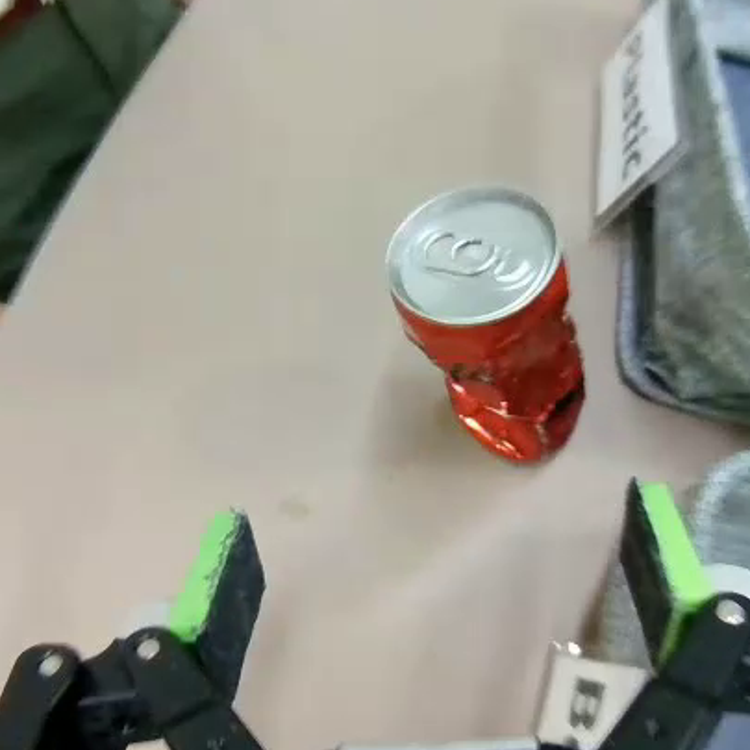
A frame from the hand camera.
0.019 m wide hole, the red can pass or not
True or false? False.
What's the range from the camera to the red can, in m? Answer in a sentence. In camera coordinates, the red can has a depth of 0.175 m.
